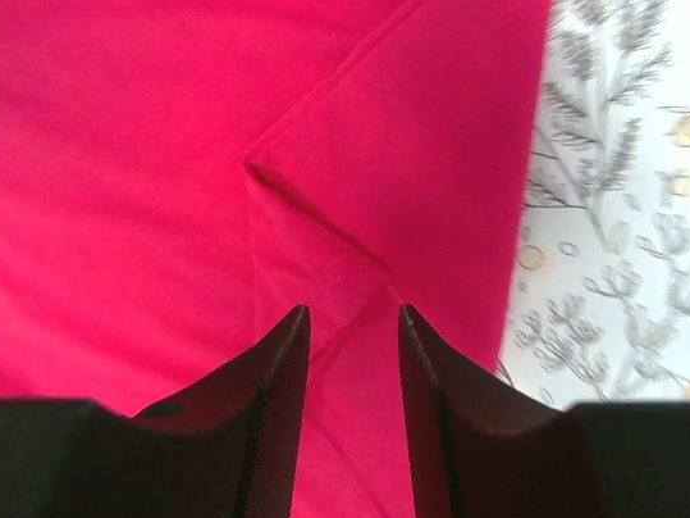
Which lies at a shorter distance from the camera: the spot at pixel (51, 200) or the spot at pixel (553, 287)? the spot at pixel (553, 287)
Depth check: which is nearer the camera, the spot at pixel (387, 331) or the spot at pixel (511, 83)? the spot at pixel (511, 83)
Length of the straight line joining the spot at pixel (681, 17) and the spot at pixel (511, 83)? roughly 5.4 centimeters
What's the distance from my viewpoint to the spot at pixel (681, 17)? roughly 15.2 centimeters
what is distance of the spot at pixel (633, 249) to the camera roughly 17.6 centimeters
